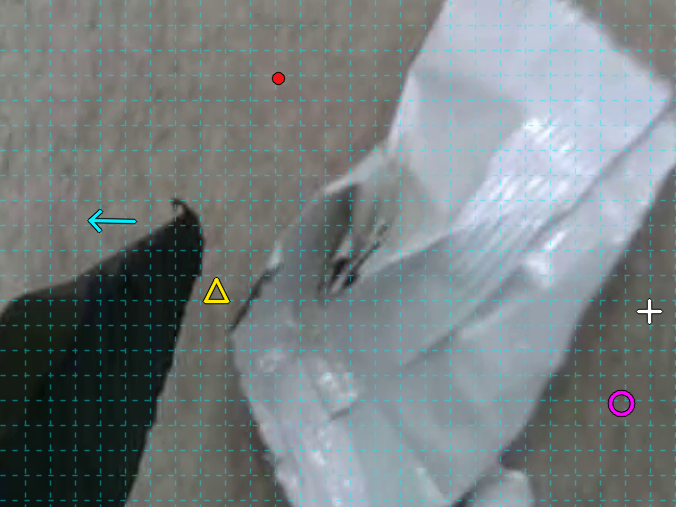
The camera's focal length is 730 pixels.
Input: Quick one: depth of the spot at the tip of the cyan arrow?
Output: 15.1 cm.
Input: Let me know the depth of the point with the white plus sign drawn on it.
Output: 12.5 cm.
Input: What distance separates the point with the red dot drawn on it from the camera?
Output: 14.4 cm.
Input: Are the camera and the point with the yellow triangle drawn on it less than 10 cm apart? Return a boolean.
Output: False
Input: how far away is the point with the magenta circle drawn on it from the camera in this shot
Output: 12.5 cm.
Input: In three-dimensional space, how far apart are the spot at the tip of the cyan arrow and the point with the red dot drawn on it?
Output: 4.3 cm.
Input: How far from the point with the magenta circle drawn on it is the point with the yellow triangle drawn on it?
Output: 7.8 cm.
